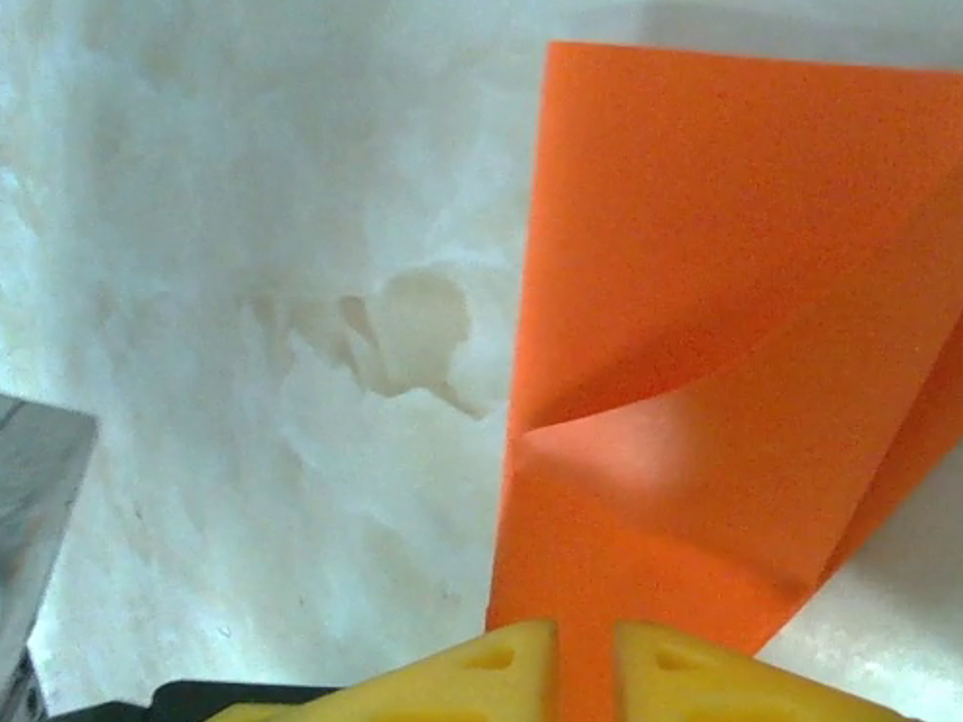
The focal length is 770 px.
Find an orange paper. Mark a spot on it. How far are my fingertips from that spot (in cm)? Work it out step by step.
Where the fingertips would meet: pixel (589, 657), depth ≈ 9.3 cm
Orange paper: pixel (798, 268), depth ≈ 9.6 cm
Ahead = object depth - fingertip depth = 9.6 - 9.3 = 0.3 cm
Right of the fingertips ≈ 2.6 cm
Down from the fingertips ≈ -4.8 cm
Straight-line distance = √(ahead² + right² + down²) = √(0.3² + 2.6² + (-4.8)²) = 5.5 cm
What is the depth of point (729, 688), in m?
0.072
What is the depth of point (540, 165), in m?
0.124
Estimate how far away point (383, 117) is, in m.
0.148
